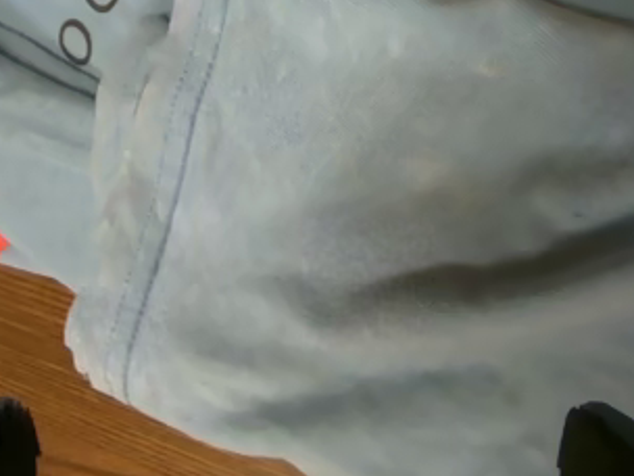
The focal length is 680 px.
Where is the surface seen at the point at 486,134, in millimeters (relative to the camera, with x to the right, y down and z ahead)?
(42, -26, 166)

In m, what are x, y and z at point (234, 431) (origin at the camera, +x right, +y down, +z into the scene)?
(-0.026, 0.059, 0.212)

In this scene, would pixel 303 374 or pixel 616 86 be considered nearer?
pixel 616 86

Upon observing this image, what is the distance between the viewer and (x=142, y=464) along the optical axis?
0.913ft

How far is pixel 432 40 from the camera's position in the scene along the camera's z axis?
0.158 m

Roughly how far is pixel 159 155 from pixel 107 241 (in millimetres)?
37

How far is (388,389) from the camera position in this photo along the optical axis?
0.644 ft

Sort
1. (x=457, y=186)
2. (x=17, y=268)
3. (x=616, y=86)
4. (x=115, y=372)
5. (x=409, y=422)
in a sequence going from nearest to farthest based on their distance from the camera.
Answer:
(x=616, y=86)
(x=457, y=186)
(x=409, y=422)
(x=115, y=372)
(x=17, y=268)

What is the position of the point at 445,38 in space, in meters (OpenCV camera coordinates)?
(0.030, -0.047, 0.157)

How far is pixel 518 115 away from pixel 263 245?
0.077 meters

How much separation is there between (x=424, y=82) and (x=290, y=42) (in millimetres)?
35

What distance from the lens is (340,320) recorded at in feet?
0.626

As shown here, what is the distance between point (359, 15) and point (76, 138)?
0.105 m

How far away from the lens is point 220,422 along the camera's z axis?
0.213 meters

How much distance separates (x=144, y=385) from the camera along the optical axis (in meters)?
0.216

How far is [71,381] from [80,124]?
11.7cm

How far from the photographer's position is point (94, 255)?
224 millimetres

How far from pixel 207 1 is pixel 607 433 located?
0.447 feet

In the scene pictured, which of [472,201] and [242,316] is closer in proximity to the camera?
[472,201]

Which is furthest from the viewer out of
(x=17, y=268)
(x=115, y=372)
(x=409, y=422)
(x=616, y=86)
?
(x=17, y=268)

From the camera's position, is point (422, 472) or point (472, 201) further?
point (422, 472)

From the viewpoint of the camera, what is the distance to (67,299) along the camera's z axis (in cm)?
26.1

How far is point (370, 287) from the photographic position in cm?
18.7
